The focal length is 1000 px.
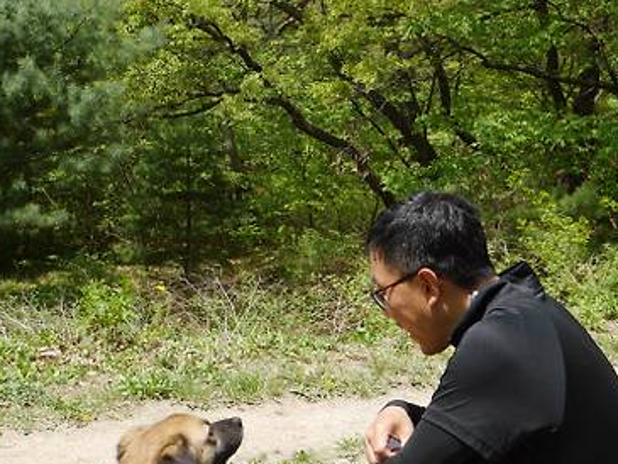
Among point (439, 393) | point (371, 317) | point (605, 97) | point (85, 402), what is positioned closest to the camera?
point (439, 393)

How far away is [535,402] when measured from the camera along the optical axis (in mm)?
2882

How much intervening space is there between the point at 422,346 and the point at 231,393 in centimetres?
410

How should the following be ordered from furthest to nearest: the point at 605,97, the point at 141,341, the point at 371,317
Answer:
the point at 605,97, the point at 371,317, the point at 141,341

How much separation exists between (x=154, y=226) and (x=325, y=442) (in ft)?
39.6

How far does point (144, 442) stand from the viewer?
151 inches

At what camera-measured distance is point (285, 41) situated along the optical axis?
691 inches

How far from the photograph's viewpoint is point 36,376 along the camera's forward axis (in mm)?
7533

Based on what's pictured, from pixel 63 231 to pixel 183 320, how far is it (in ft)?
21.3

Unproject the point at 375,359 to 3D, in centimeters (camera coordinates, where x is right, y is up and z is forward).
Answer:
(53, -103, 810)

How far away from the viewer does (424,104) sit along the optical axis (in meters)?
17.9

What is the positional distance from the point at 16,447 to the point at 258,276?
33.7 ft

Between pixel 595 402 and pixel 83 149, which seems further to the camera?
pixel 83 149

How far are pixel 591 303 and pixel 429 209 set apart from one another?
7302 millimetres

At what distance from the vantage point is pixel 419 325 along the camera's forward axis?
321 centimetres

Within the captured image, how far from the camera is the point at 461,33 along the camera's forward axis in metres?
15.3

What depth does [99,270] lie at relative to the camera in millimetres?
16827

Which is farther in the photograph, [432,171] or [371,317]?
[432,171]

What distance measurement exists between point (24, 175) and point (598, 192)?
8889 mm

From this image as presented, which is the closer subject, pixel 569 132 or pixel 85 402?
pixel 85 402

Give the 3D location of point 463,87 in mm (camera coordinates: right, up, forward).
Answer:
(2689, 2536, 17708)

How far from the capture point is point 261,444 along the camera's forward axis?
6.31 meters

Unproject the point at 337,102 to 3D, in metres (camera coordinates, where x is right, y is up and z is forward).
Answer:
(0.49, 2.21, 17.14)
